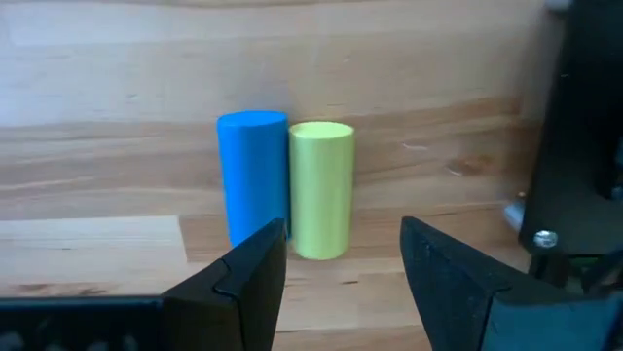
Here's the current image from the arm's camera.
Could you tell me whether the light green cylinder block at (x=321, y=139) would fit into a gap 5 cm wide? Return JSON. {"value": true}
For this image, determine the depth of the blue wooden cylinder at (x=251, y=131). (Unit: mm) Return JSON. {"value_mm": 129}
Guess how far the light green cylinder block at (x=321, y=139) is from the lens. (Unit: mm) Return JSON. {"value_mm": 130}
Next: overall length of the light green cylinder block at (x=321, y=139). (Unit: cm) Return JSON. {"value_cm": 6.4}
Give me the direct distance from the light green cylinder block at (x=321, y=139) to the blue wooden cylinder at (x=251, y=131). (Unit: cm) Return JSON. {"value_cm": 2.9}
